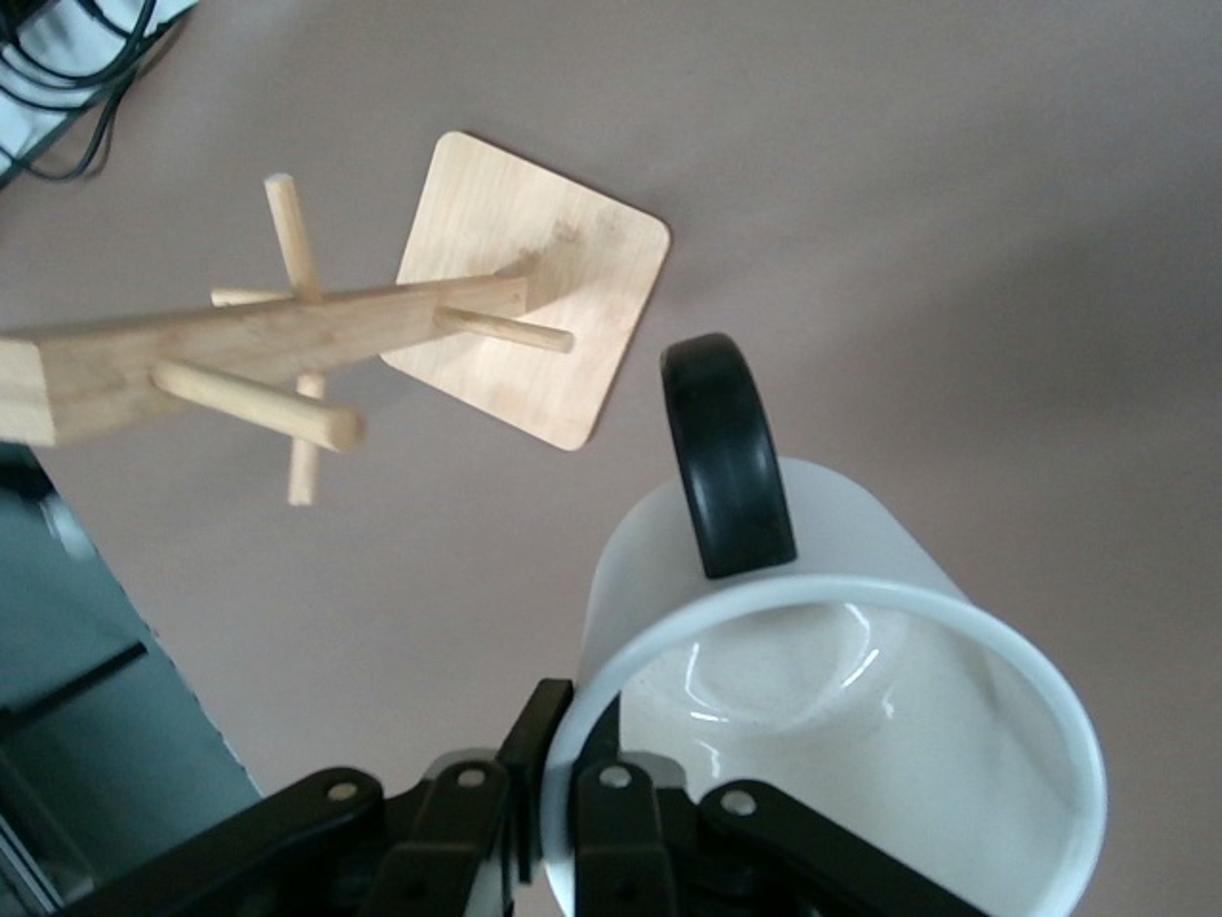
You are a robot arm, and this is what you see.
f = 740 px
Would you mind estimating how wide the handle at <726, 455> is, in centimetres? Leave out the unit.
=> 1.6
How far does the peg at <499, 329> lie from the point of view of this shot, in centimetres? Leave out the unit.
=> 36.2
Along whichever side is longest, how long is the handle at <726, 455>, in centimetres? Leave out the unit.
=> 4.1
